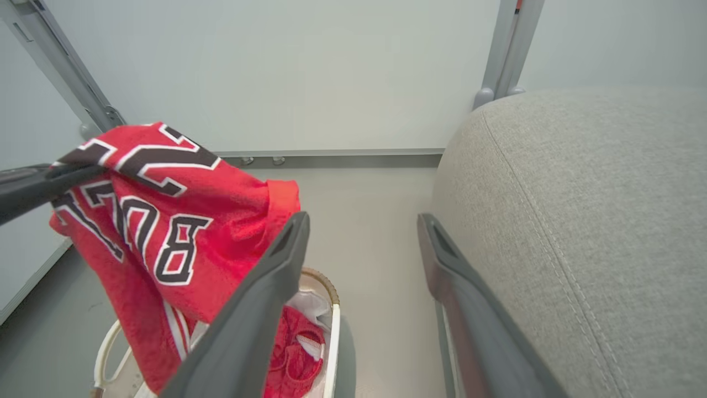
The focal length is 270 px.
Along the viewing direction, how far away is the point at (161, 204) in centimeters? Answer: 18.6 centimetres.
Based on this photo, what's the distance between the point at (555, 335) and the point at (248, 372) in centimeters? Answer: 20.1 centimetres.
Work out how far the point at (358, 362) is from the camera's viewpoint. Give it in centimeters. Answer: 43.9 centimetres.
